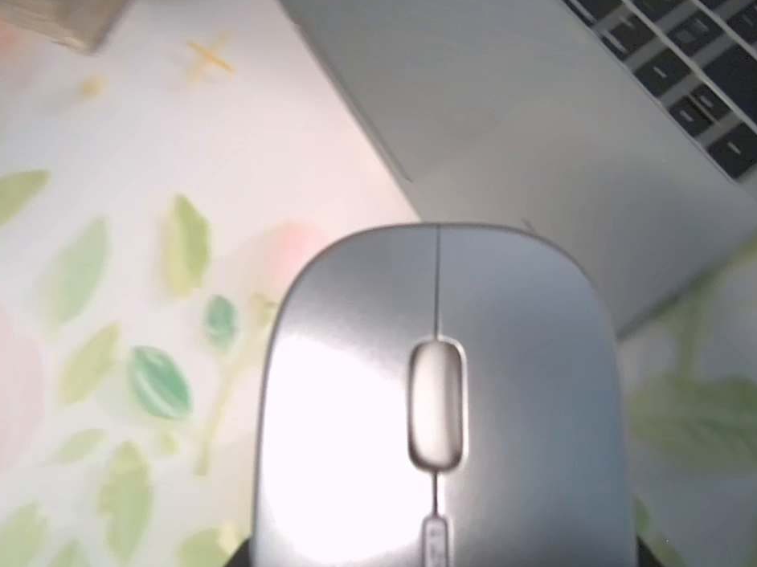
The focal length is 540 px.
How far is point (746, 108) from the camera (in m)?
0.191
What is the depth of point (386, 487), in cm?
7.1
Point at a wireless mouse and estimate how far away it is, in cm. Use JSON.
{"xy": [447, 539], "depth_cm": 6.9}
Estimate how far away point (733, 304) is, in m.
0.179
